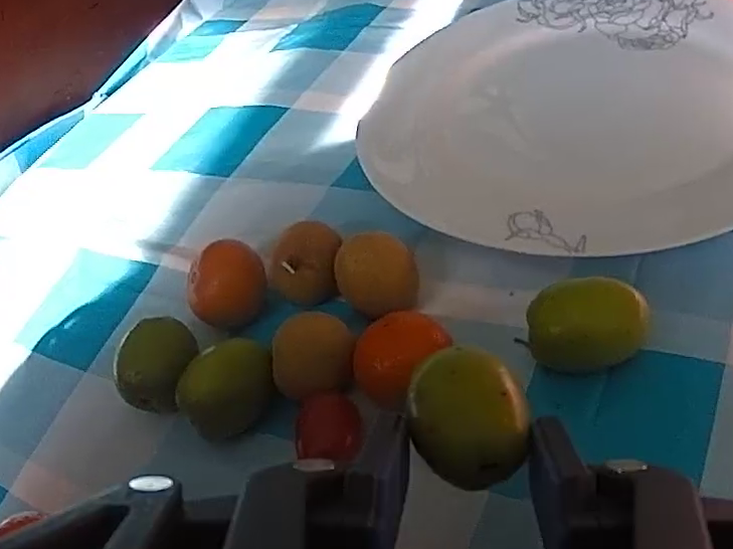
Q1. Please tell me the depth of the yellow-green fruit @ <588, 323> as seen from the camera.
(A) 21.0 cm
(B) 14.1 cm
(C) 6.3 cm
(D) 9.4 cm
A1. A

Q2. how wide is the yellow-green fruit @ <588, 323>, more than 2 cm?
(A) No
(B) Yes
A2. B

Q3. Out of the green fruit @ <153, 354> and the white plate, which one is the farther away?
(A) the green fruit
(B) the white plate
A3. B

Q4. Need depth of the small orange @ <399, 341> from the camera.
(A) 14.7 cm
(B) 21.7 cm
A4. B

